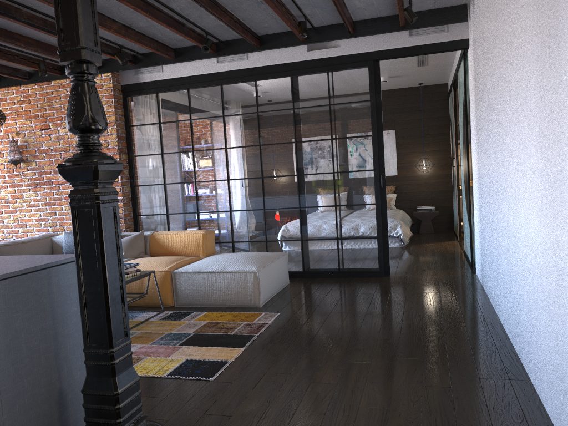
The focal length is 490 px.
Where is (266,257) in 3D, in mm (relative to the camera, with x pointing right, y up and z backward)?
(-179, -419, -5034)

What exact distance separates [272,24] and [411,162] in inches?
201

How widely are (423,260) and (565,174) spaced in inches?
181

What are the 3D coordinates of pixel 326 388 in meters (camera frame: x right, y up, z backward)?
(0.23, -0.94, -2.68)

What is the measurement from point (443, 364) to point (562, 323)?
3.52 feet

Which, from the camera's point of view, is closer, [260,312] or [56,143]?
[260,312]

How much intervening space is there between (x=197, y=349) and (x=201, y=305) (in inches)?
49.2

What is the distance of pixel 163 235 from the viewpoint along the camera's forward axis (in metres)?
5.56

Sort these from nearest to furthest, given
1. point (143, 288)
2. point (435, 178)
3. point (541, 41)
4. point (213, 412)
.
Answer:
point (541, 41), point (213, 412), point (143, 288), point (435, 178)

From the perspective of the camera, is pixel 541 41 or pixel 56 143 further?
pixel 56 143

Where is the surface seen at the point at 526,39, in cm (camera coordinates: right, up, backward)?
(116, 84, -235)

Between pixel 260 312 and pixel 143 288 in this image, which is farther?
pixel 143 288

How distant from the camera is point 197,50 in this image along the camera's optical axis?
5566 millimetres

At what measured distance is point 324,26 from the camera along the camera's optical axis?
5.16 m

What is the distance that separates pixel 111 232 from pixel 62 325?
0.53 metres

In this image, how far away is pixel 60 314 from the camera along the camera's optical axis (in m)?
2.25

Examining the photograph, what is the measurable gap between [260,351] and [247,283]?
3.95 feet

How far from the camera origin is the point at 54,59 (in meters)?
5.75

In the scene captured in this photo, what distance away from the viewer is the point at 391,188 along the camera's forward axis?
9410 millimetres

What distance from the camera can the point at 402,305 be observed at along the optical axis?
4.25m

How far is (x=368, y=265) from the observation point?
18.0 feet

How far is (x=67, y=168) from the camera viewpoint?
2.03 m

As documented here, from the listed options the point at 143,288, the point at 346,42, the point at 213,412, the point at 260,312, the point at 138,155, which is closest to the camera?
the point at 213,412
